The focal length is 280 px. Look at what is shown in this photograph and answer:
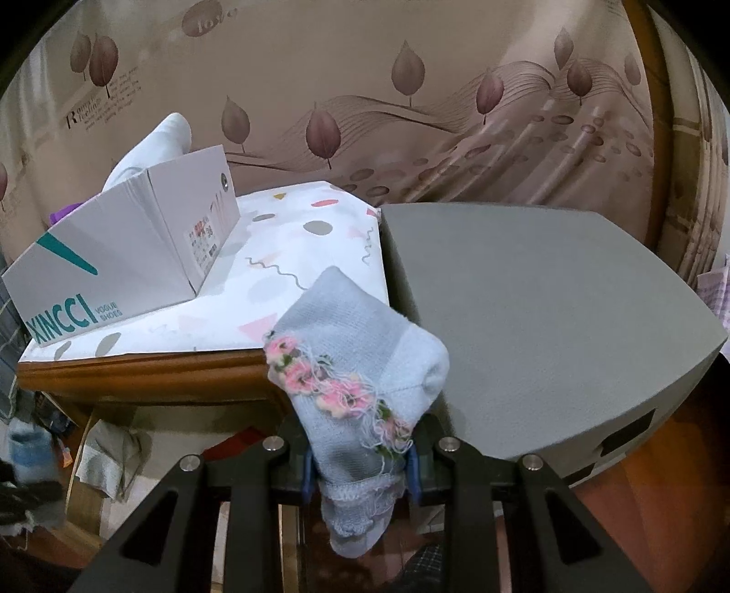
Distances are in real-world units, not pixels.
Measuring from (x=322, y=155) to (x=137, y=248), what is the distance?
359mm

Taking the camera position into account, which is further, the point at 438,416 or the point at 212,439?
the point at 212,439

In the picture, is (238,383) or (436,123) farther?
(436,123)

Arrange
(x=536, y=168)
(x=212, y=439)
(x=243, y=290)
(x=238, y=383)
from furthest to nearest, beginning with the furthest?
(x=536, y=168), (x=212, y=439), (x=243, y=290), (x=238, y=383)

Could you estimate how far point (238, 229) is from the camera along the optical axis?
321 millimetres

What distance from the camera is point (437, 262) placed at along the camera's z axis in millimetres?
274

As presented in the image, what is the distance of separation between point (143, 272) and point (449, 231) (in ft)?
1.09

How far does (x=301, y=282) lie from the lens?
0.20 m

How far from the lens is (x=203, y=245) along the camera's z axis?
0.23m

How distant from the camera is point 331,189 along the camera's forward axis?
405 mm

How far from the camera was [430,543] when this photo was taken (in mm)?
378

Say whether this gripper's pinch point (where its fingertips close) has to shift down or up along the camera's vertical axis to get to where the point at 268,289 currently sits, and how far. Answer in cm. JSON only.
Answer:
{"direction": "up", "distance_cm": 5.5}

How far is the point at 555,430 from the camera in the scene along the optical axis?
124mm

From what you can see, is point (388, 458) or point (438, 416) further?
point (438, 416)

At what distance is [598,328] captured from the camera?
179 mm

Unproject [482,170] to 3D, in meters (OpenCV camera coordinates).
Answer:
(0.204, -0.241, 0.392)

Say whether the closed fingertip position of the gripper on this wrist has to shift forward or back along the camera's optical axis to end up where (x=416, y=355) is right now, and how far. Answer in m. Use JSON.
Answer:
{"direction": "back", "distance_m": 0.034}

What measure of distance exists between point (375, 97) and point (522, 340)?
401 millimetres

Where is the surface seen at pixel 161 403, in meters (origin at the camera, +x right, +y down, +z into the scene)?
(-0.151, 0.067, 0.167)

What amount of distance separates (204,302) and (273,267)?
6.4cm

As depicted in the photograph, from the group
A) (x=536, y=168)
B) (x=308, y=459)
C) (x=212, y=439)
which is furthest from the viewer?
(x=536, y=168)

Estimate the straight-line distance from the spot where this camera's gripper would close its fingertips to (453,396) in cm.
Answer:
6.1

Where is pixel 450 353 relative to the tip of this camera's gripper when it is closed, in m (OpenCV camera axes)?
(0.059, -0.011, 0.051)

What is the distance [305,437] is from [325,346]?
0.101 ft

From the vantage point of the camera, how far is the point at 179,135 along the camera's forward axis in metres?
0.19

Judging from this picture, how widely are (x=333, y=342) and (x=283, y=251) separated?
0.582ft

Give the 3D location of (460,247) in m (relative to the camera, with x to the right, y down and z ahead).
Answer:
(0.112, -0.075, 0.294)
